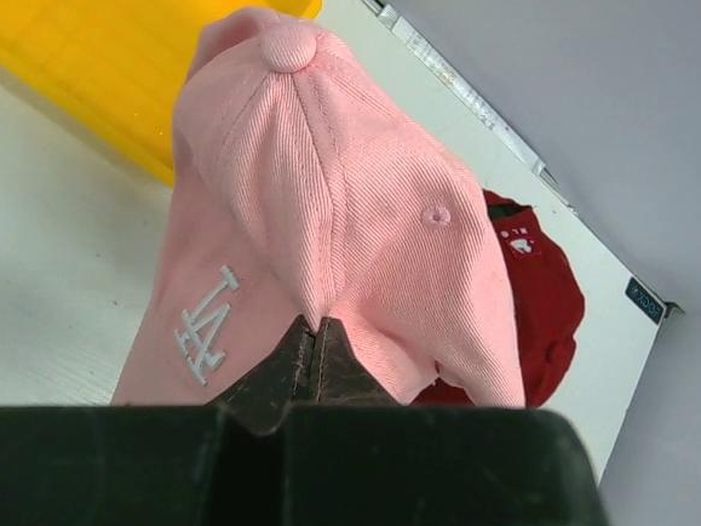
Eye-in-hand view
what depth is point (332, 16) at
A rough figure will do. 55 cm or so.
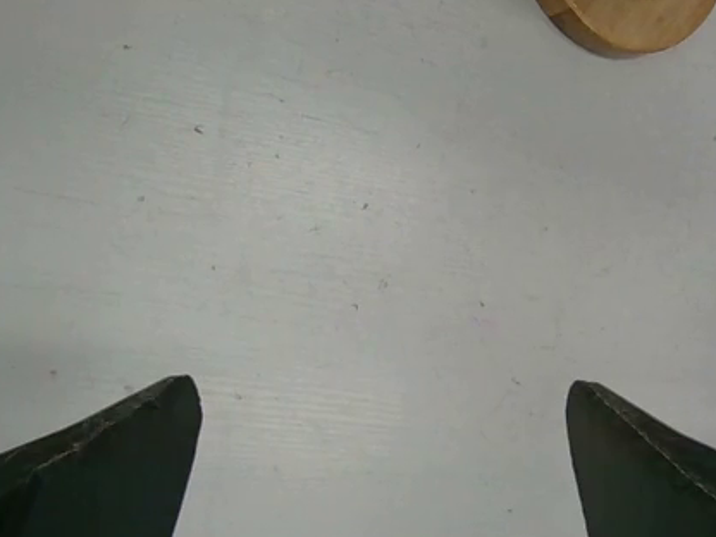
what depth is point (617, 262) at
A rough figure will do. 44 cm or so.
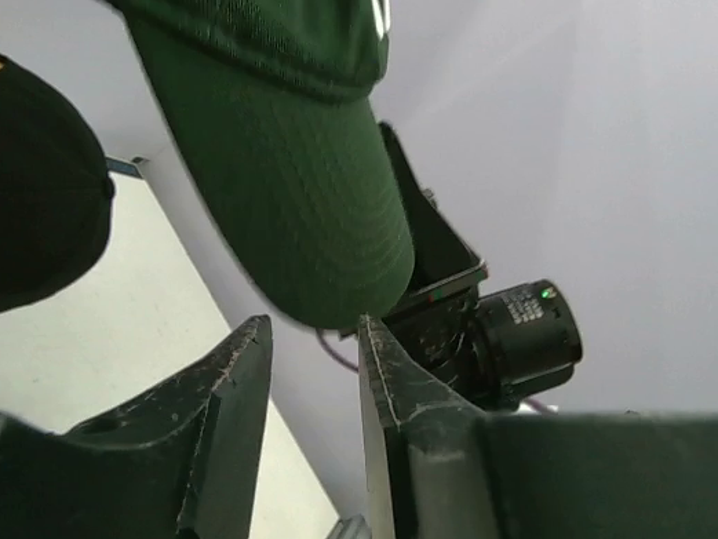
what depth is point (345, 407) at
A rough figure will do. 91 cm or so.
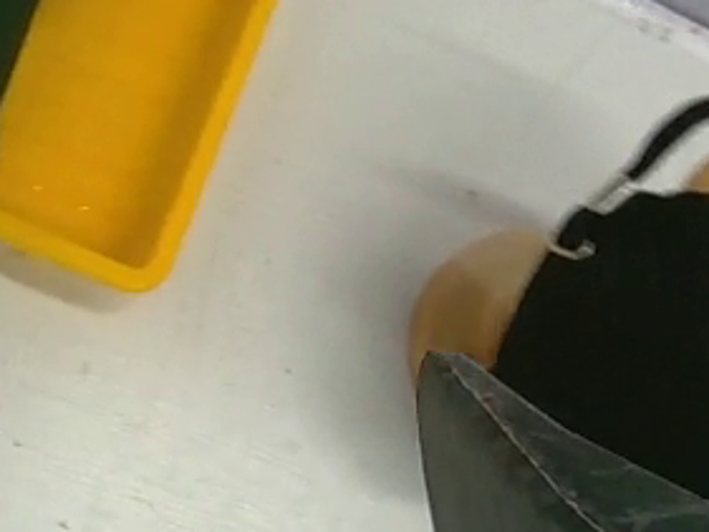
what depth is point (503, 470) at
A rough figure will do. 11 cm or so.
